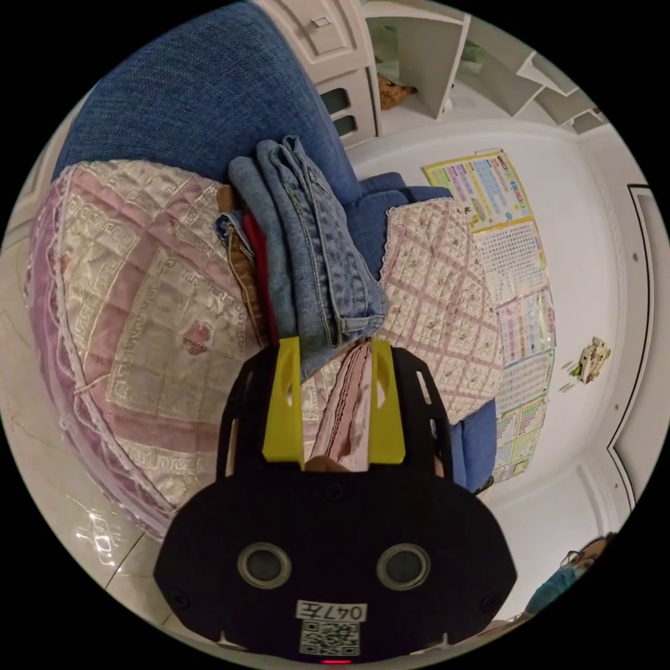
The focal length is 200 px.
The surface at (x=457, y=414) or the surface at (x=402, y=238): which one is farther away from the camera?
the surface at (x=457, y=414)

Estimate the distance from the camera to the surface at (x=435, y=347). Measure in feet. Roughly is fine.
6 feet

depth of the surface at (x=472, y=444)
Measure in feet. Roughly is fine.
8 feet

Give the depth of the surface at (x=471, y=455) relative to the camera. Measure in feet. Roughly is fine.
8 feet

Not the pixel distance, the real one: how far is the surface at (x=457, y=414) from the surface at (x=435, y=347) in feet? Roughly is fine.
4 feet

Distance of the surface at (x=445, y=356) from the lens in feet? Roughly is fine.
7 feet

